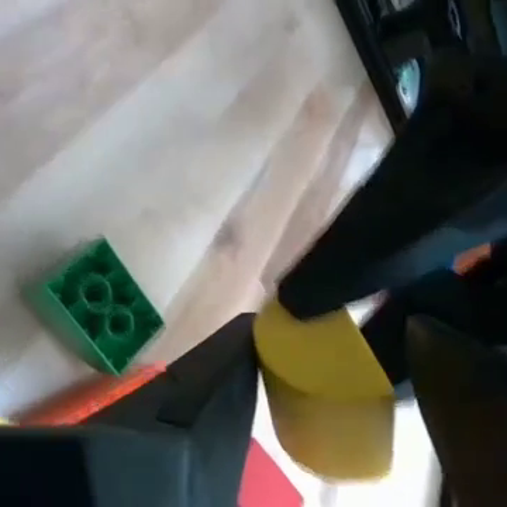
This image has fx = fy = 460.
which is bigger, the green block @ x=88, y=300 or the yellow block @ x=328, y=389, in real life? Format: JSON
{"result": "green block"}
The green block @ x=88, y=300 is the goal; which way does the yellow block @ x=328, y=389 move relative to the camera: farther or closer? Format: JSON
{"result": "farther"}
Which direction must the green block @ x=88, y=300 be moved, horizontally, to be centred in the photograph? Format: JSON
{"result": "right"}
From the camera's view, compared with the yellow block @ x=328, y=389, is the green block @ x=88, y=300 right or left? Format: JSON
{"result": "left"}
